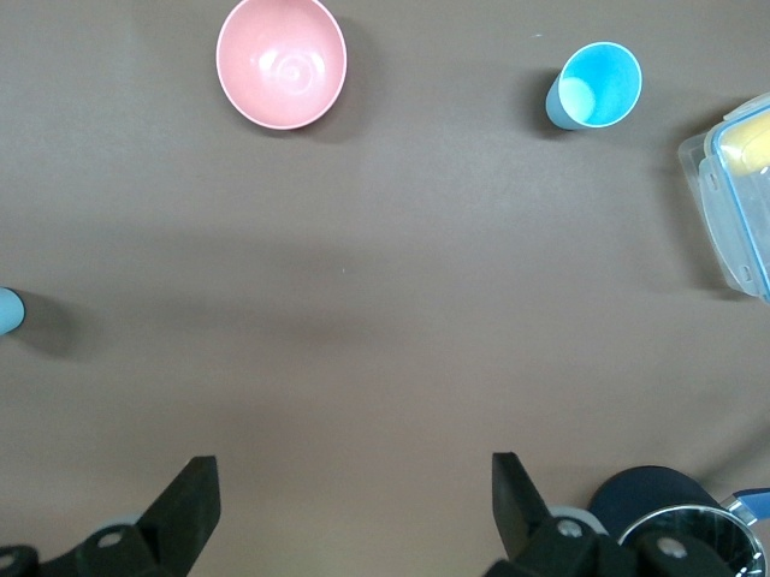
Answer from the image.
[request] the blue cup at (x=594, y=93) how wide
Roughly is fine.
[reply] 80 millimetres.
